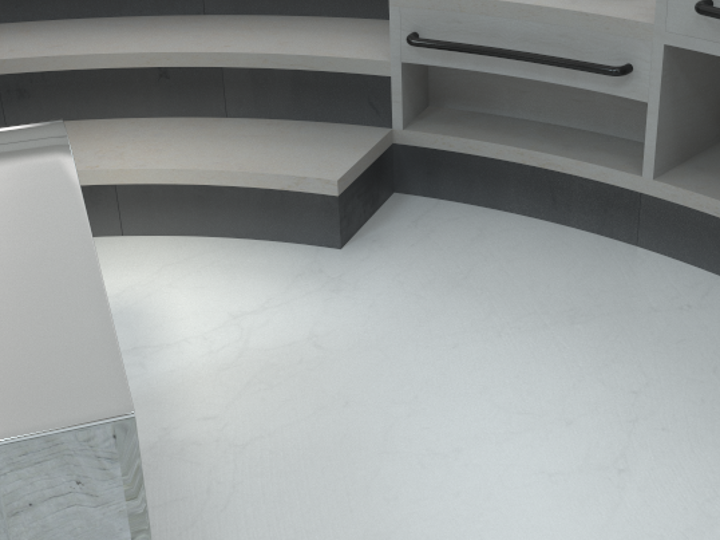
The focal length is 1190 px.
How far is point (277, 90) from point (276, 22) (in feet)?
1.00

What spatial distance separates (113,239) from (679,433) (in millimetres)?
1444

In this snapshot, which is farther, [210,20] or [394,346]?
[210,20]

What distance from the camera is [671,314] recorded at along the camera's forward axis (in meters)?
2.43

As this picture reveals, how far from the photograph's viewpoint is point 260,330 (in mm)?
2441

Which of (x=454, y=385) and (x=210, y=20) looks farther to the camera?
(x=210, y=20)

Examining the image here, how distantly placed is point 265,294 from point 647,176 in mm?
885

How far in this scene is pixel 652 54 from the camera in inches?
98.8

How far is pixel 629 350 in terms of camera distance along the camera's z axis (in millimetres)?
2314

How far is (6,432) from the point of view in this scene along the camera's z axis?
47.6 inches

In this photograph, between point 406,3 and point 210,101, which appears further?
point 210,101

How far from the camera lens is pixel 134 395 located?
2.24 m

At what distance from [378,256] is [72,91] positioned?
37.3 inches

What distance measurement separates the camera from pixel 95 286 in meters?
1.37

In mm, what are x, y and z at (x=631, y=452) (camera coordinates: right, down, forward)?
(465, 312, 2018)

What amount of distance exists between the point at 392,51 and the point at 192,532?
141cm

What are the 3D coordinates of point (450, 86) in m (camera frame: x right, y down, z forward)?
(0.23, -0.47, 3.05)

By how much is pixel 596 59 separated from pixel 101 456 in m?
1.70

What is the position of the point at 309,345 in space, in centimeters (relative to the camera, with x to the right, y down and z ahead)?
(-10, 15, 238)

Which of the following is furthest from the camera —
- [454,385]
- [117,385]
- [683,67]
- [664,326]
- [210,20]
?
[210,20]

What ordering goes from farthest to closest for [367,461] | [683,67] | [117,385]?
[683,67], [367,461], [117,385]

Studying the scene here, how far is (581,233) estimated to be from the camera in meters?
2.79

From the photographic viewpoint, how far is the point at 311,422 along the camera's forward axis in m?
2.14
